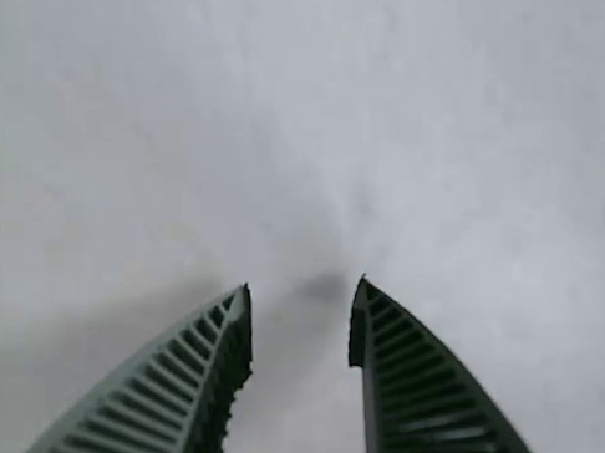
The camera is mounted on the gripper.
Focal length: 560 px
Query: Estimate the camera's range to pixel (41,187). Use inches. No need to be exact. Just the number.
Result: 5
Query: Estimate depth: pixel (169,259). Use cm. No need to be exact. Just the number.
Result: 13
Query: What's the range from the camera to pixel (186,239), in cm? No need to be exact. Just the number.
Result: 13
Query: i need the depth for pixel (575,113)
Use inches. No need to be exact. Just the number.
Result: 5
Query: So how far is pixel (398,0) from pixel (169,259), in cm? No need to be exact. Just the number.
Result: 8
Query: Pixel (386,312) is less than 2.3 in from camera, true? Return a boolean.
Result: False
